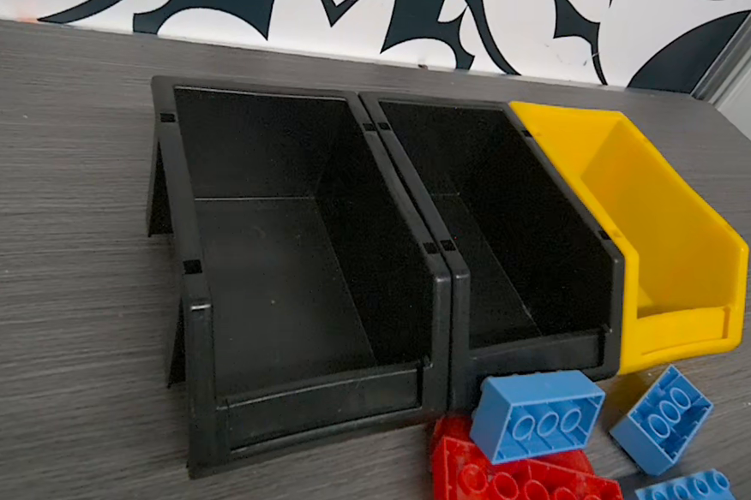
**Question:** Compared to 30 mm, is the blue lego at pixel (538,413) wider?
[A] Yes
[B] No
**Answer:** A

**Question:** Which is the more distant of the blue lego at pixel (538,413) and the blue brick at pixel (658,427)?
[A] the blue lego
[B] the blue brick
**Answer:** B

